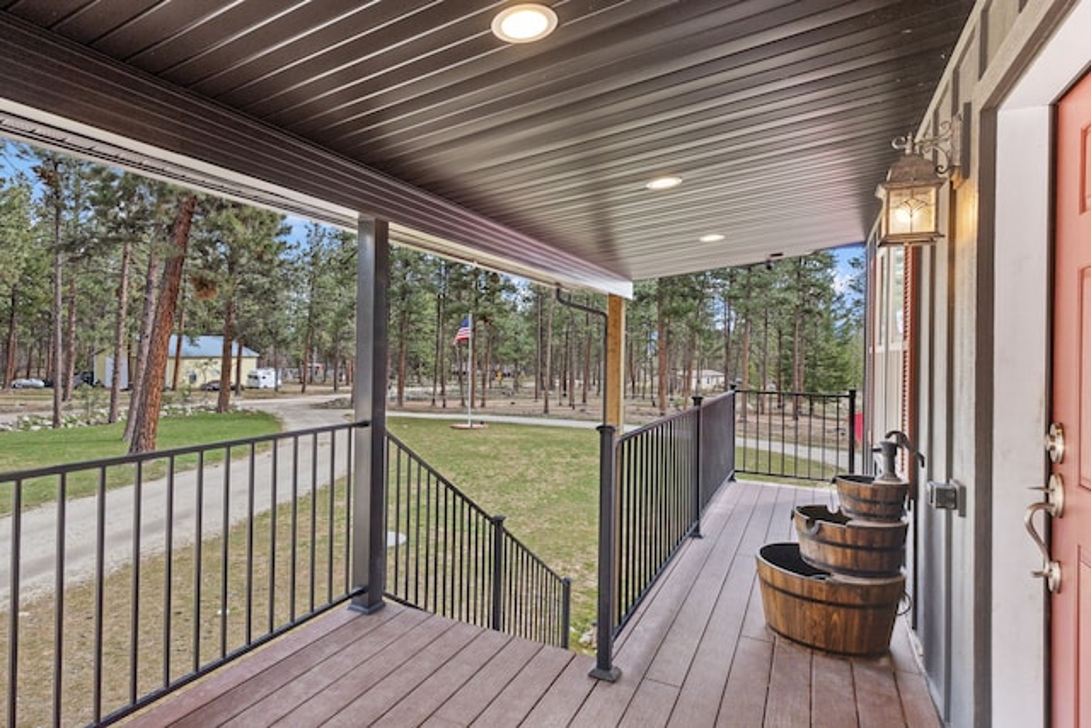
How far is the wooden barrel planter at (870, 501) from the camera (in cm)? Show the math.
Opposite edges: (832, 481), (908, 491)
True span ≈ 32.7 cm
Apparent span = √((908 − 832)² + (491 − 481)²) = 77 px
Focal length ≈ 550 px
Distance from the camera = focal length × true span ÷ apparent span = 550 × 32.7 ÷ 77 = 233.6 cm
